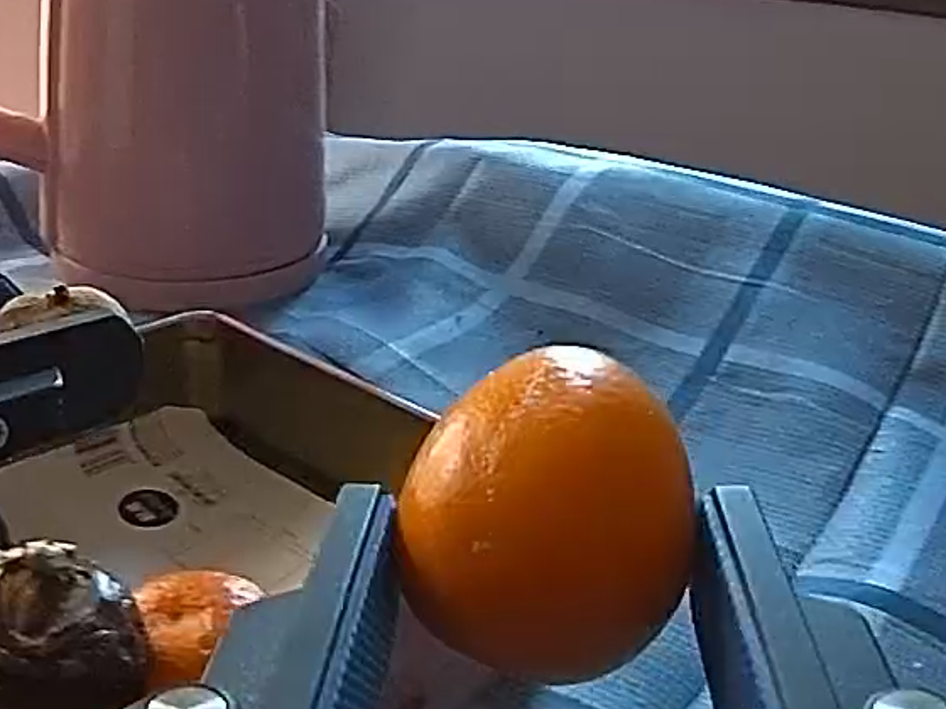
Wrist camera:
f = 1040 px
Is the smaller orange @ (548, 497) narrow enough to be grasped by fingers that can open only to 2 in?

yes

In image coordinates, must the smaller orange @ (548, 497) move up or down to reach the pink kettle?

up

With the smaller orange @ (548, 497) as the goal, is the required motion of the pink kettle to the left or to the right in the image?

right

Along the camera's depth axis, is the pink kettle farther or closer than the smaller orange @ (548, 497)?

farther

